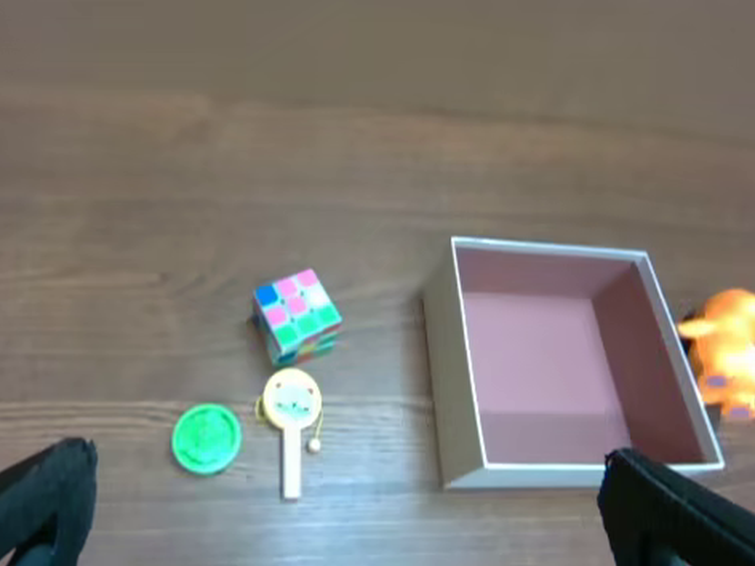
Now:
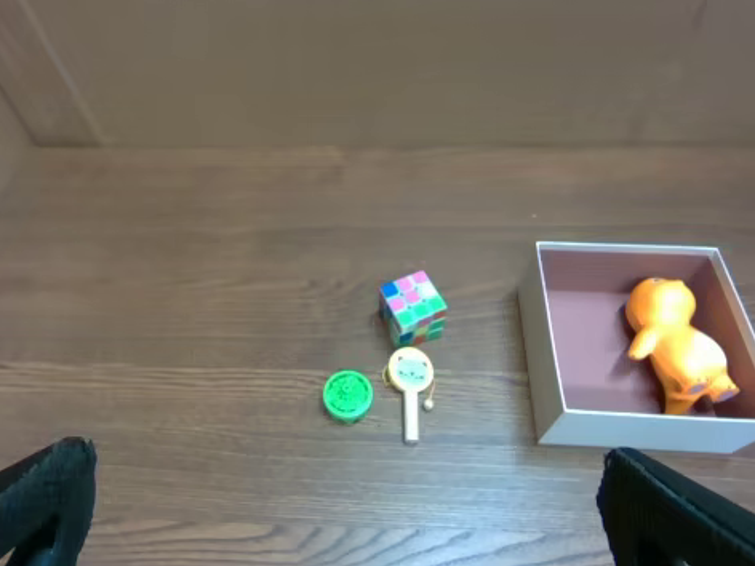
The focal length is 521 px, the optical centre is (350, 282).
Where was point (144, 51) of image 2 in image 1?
out of view
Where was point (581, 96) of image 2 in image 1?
[501, 61]
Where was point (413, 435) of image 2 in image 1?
[294, 490]
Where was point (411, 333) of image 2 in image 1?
[294, 352]
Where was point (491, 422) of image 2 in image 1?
[390, 464]
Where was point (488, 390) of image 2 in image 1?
[387, 422]
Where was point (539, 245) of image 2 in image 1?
[455, 241]
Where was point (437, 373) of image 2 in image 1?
[325, 401]
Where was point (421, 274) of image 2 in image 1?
[308, 273]
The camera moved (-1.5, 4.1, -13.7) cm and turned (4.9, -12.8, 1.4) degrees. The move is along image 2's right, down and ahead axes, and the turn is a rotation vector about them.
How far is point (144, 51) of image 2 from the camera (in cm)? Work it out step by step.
Same point in image 1: out of view, so can't triangulate
Estimated depth ≈ 67.4 cm
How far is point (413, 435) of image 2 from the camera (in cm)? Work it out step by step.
Same point in image 1: (294, 490)
Lens distortion: small
Without the rotation = (294, 490) rotated by (-4.9, 12.8, -1.4) degrees = (417, 544)
Disparity in y = 544 − 435 = 109 px
Pixels from centre = 544 − 282 = 262 px
Depth = (focal length × move down − pixels from centre × move ahead) ÷ disparity = (521 × 4.1 − 262 × (-13.7)) ÷ 109 = (2136.1 − (-3589.4)) ÷ 109 = 5725.5 ÷ 109 = 52.5 cm
